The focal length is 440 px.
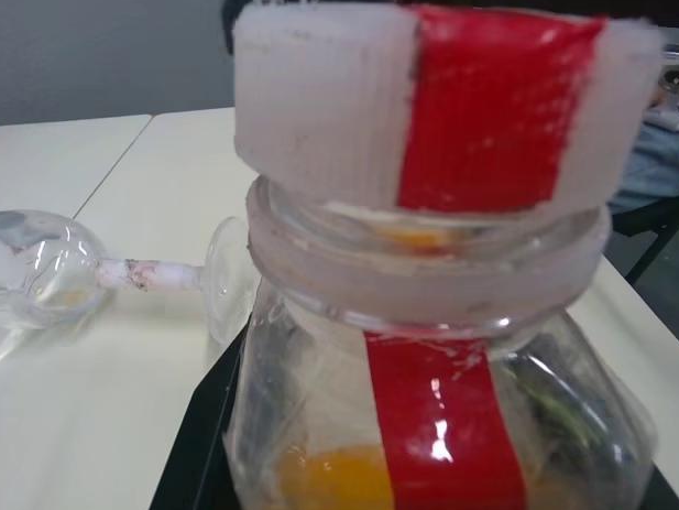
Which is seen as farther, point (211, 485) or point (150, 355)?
point (150, 355)

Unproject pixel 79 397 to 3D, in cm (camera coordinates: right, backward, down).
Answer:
(-13.4, -22.2, 7.4)

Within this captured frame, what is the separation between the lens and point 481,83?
5.15 inches

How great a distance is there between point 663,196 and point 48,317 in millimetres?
1102

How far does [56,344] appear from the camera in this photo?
253mm

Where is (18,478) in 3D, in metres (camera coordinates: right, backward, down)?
(-0.142, -0.190, 0.099)

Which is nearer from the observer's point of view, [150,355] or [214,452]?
[214,452]

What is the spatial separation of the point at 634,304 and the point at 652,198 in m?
0.857

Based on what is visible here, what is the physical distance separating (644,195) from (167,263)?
1.023 metres

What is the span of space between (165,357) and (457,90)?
0.657 feet

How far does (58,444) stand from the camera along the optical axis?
0.662 feet

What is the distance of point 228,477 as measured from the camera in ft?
0.200

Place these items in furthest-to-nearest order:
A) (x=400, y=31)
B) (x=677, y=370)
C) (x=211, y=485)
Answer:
(x=677, y=370)
(x=400, y=31)
(x=211, y=485)

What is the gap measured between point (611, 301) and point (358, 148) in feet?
0.651

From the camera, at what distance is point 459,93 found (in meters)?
0.131

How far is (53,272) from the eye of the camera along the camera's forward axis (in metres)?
0.240

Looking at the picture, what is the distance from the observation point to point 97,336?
0.255 meters

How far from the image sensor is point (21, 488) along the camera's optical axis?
18.6 cm

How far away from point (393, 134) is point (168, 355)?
17.8 centimetres

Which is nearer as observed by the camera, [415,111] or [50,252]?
[415,111]

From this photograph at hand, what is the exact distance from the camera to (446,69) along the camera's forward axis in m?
0.126

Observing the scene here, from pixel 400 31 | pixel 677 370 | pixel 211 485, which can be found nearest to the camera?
pixel 211 485

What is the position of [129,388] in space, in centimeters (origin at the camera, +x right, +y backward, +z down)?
(-10.9, -22.4, 6.9)
